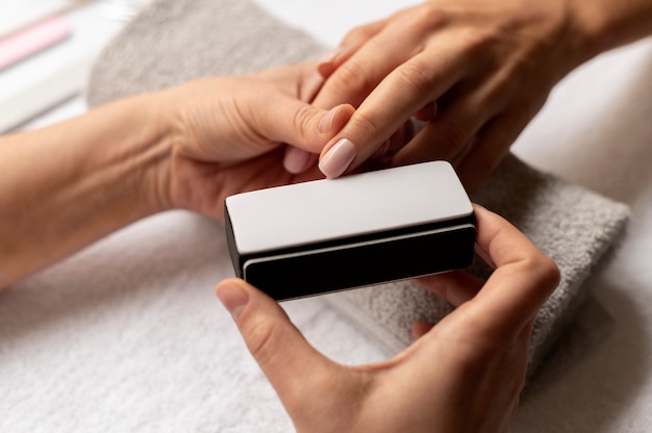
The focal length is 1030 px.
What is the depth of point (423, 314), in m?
0.444
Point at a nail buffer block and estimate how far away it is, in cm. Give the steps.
Location: (350, 230)
Opposite edges: (229, 247), (473, 213)
Apparent size = √((473 − 229)² + (247 − 213)²) = 246 px
True size ≈ 9.2 cm
Distance from the camera = focal length × true size / apparent size = 1030 × 9.2 / 246 = 38.5 cm
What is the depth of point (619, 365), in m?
0.461
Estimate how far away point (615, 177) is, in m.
0.535
